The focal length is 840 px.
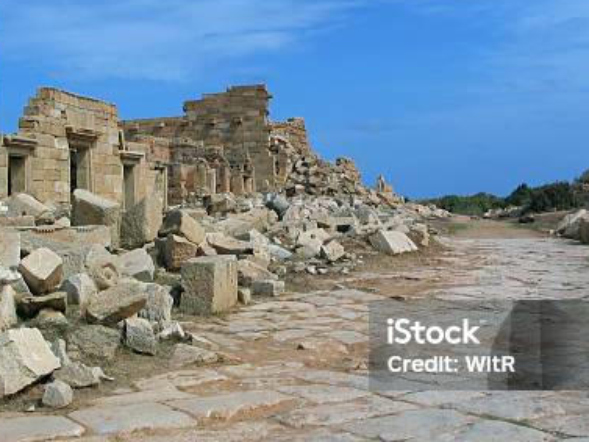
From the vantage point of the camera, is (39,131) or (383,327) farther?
(39,131)

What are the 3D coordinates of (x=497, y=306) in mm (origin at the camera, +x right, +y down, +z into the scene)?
(2387, 1011, 9857)

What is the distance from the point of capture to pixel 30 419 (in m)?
5.14

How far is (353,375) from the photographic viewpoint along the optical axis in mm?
6598

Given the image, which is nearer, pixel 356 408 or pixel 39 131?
pixel 356 408

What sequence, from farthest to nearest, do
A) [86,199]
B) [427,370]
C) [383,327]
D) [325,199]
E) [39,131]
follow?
[325,199] > [39,131] > [86,199] > [383,327] > [427,370]

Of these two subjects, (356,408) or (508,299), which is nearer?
(356,408)

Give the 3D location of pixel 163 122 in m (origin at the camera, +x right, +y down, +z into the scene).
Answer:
(-5.18, -3.88, 32.92)

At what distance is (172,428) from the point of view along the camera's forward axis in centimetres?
502

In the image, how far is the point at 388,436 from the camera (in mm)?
4700

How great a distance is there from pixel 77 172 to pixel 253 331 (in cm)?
1131

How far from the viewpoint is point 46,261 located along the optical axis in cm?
782

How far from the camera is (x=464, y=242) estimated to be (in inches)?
832

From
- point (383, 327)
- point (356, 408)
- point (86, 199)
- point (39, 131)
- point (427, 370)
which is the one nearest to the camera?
point (356, 408)

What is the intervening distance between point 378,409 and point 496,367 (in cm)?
190

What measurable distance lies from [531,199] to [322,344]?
3273 centimetres

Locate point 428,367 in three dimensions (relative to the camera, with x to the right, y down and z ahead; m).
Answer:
(1.12, 1.23, 7.01)

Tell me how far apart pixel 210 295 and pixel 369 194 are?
25.9 m

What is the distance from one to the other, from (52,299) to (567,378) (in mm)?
4232

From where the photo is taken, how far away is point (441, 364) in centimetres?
714

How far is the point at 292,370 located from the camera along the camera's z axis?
679 cm

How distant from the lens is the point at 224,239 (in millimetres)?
12118

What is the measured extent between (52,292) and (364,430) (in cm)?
373
